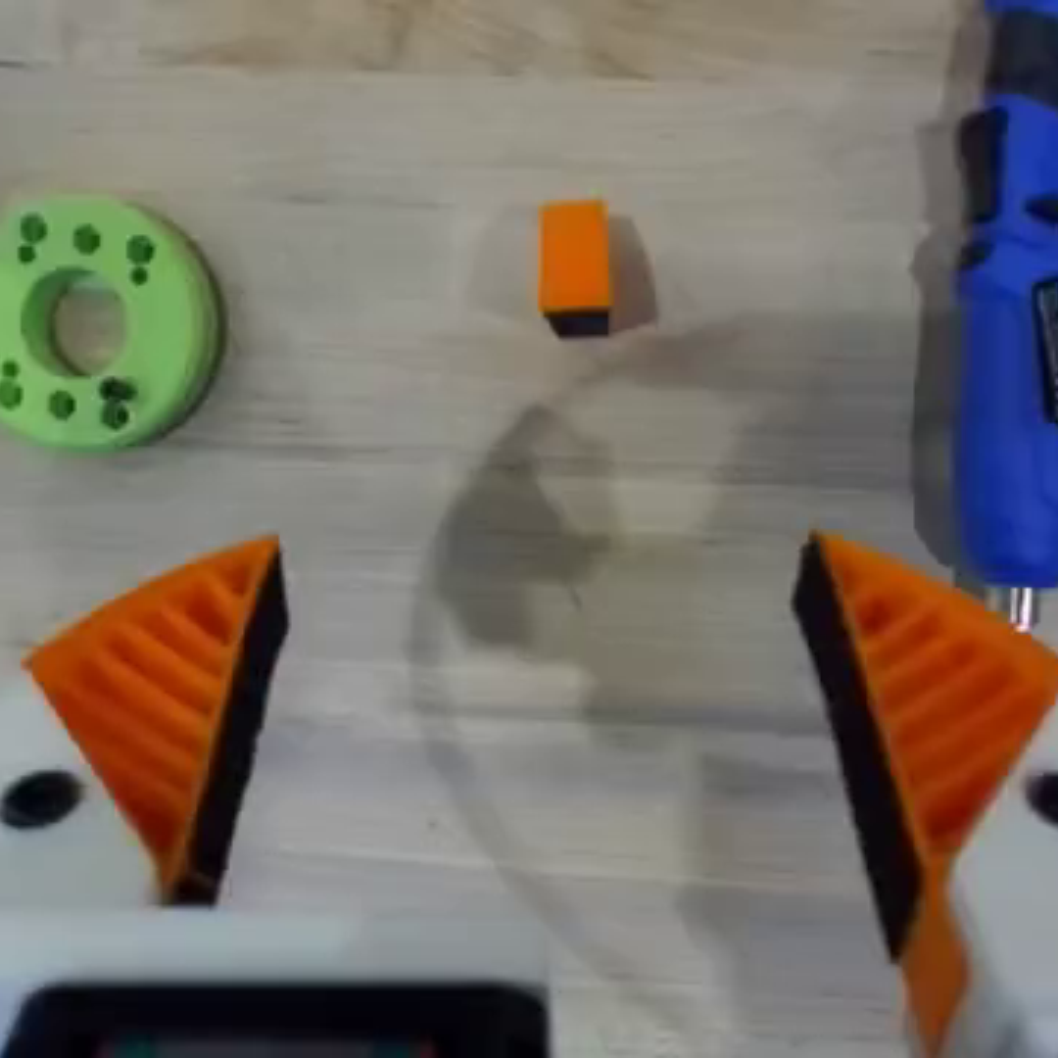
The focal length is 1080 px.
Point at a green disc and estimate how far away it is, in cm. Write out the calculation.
Pixel: (60, 239)
Endpoints: (88, 198), (88, 448)
Apparent size = 448 - 198 = 250 px
Real size ≈ 8.5 cm
Distance = focal length × real size / apparent size = 1080 × 8.5 / 250 = 36.7 cm
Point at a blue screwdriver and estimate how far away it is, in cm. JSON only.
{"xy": [1053, 130], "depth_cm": 32.5}
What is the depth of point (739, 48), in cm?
36.6
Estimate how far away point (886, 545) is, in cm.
37.4
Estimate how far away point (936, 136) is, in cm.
36.3
